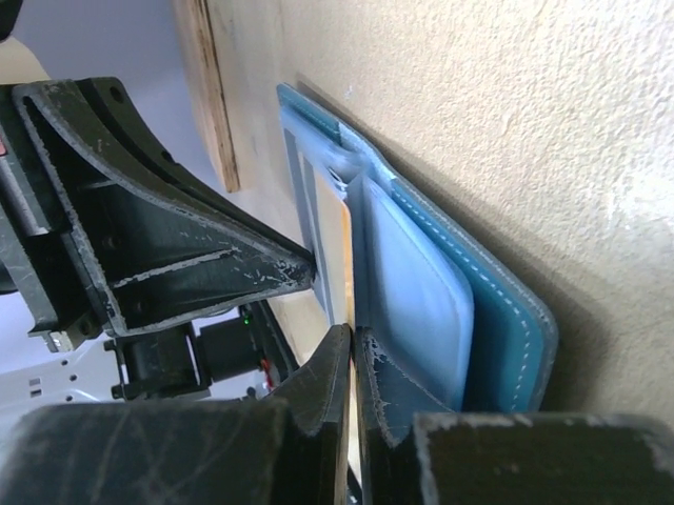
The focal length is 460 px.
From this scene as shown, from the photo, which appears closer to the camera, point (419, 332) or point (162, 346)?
point (419, 332)

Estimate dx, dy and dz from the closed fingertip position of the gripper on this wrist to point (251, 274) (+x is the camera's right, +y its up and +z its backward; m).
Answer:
(-0.042, 0.019, -0.048)

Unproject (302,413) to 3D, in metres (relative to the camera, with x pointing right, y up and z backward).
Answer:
(-0.006, -0.027, -0.076)

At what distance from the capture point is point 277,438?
0.03m

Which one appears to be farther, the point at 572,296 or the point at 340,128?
the point at 340,128

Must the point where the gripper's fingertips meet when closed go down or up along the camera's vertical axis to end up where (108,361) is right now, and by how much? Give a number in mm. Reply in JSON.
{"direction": "down", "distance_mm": 75}

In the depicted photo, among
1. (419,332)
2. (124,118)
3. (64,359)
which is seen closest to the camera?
(419,332)

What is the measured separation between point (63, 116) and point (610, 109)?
0.17 meters

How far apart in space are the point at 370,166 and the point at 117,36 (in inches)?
23.45

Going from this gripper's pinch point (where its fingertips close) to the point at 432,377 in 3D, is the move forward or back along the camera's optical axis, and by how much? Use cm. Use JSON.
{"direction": "back", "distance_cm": 3.8}

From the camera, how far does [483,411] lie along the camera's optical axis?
95 millimetres

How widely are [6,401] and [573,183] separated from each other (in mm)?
485

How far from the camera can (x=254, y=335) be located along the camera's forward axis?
493 mm

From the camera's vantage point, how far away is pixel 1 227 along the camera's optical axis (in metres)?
0.17

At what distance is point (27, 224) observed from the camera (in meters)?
0.17

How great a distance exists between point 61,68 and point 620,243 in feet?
2.27

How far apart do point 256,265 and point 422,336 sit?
0.10 metres

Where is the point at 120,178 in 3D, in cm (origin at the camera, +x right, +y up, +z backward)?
(-7.9, 2.7, -17.1)

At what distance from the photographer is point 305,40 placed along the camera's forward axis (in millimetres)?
173

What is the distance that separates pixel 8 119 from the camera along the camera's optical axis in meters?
0.16

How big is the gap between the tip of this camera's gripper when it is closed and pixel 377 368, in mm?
47

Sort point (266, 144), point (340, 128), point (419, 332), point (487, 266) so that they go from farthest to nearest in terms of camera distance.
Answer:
point (266, 144)
point (340, 128)
point (419, 332)
point (487, 266)

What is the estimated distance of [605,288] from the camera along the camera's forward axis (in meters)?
0.07

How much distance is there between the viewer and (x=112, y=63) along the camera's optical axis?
23.73 inches

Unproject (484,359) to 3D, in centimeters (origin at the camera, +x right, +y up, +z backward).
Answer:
(3.0, -2.2, -9.1)

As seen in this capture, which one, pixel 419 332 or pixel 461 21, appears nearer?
pixel 461 21

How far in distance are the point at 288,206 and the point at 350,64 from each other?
142 millimetres
